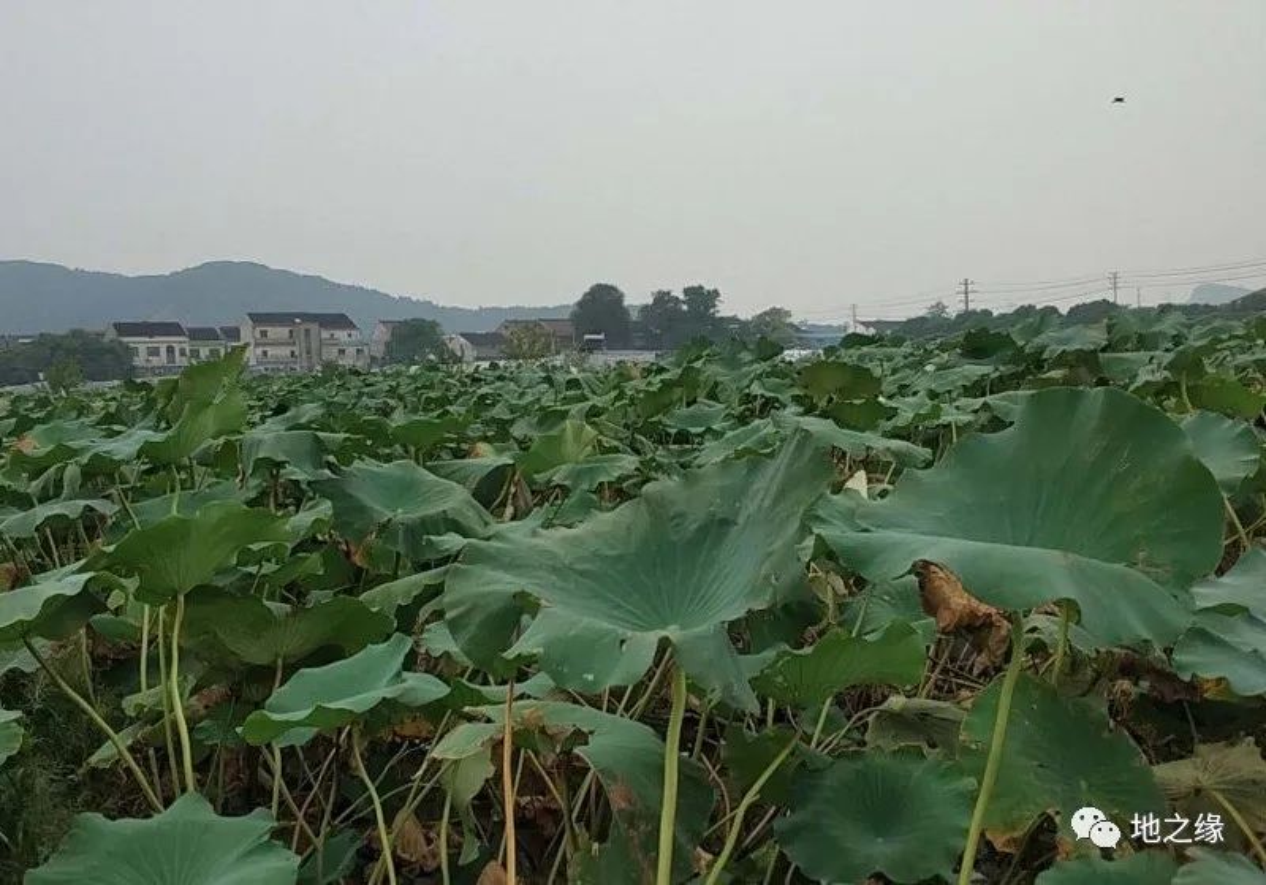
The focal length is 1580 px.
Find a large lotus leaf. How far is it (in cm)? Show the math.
Pixel: (1053, 515)
Edge pixels: (815, 518), (1220, 515)
Size in the image = sqrt((1220 - 815)^2 + (518 - 515)^2) = 405 px
Real size: about 56.3 cm
Depth = focal length * real size / size in the image = 1580 * 56.3 / 405 = 219.6 cm
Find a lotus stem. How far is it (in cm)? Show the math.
Pixel: (178, 700)
Edge pixels: (176, 597), (187, 792)
Size in the image = sqrt((187 - 176)^2 + (792 - 597)^2) = 195 px
Real size: about 33.4 cm
Depth = focal length * real size / size in the image = 1580 * 33.4 / 195 = 270.6 cm
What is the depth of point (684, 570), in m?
2.29
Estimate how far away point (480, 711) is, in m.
2.51
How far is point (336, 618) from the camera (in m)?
2.78
